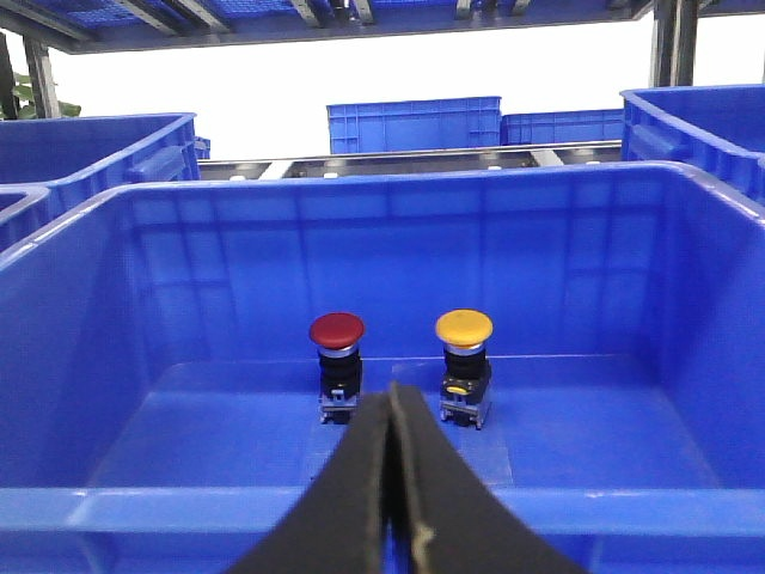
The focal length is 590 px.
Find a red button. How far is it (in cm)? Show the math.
Location: (336, 331)
Opposite edges: (310, 331), (365, 331)
Size in the image = 365 - 310 = 55 px
Real size ≈ 3.8 cm
Distance from the camera = focal length * real size / size in the image = 590 * 3.8 / 55 = 40.8 cm
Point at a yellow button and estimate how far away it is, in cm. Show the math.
Location: (464, 325)
Opposite edges: (435, 328), (493, 328)
Size in the image = 493 - 435 = 58 px
Real size ≈ 3.8 cm
Distance from the camera = focal length * real size / size in the image = 590 * 3.8 / 58 = 38.7 cm
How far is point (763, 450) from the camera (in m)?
0.316
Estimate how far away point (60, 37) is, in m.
1.970
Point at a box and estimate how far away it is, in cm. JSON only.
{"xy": [395, 178], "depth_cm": 43.8}
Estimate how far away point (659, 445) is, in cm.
39.5
